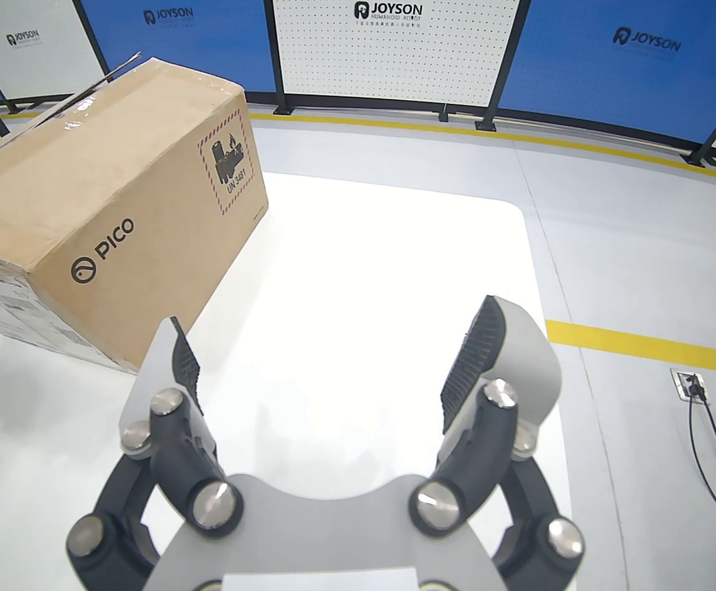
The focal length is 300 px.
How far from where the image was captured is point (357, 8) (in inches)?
67.36

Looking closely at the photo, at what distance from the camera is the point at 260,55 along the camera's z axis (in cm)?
197.4

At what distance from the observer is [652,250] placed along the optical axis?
4.568ft

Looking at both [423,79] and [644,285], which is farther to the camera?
[423,79]

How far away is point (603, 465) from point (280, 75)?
2700mm

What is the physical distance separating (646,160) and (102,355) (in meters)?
2.867

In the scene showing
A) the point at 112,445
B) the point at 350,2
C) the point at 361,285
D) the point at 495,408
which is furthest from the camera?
the point at 350,2

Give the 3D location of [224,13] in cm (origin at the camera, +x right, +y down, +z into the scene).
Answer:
(-87.2, -184.5, 178.1)

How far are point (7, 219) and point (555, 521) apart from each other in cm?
32.7

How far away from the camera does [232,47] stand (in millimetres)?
1951

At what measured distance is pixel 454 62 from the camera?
189.1cm

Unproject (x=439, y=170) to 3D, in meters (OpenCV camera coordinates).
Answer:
(0.468, -0.706, 1.738)

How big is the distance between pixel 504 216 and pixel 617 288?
1135mm

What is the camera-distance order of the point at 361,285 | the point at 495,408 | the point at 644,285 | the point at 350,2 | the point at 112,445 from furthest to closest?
1. the point at 350,2
2. the point at 644,285
3. the point at 361,285
4. the point at 112,445
5. the point at 495,408

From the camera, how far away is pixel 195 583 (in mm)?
48

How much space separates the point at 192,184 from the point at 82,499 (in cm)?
28.7

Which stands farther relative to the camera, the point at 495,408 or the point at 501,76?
the point at 501,76

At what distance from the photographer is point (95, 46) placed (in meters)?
1.983

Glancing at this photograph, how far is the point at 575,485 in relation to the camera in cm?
77.8

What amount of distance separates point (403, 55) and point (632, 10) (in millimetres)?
1312

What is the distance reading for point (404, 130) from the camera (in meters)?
2.022

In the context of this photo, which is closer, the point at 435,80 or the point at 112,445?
the point at 112,445

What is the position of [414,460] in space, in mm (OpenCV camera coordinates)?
(47, 140, 258)
